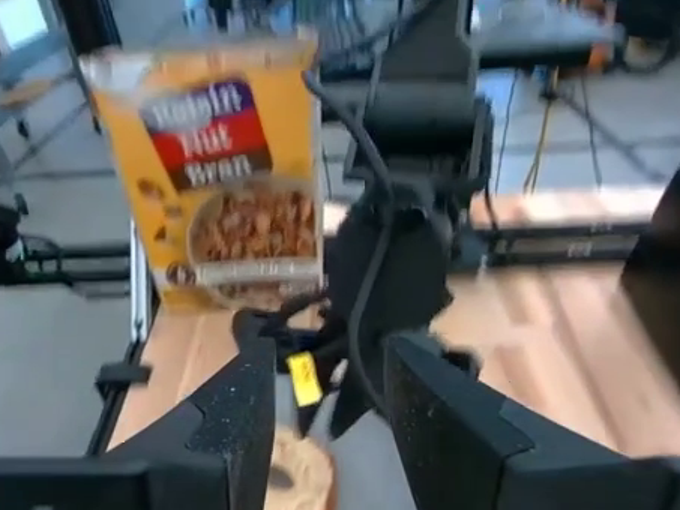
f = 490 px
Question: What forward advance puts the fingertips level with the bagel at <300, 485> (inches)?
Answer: 8.6

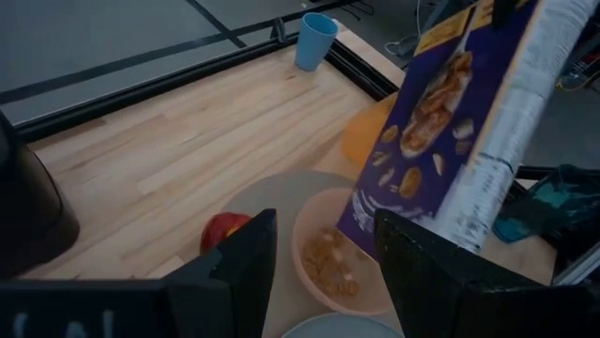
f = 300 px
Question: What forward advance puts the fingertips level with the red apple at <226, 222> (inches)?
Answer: 8.3

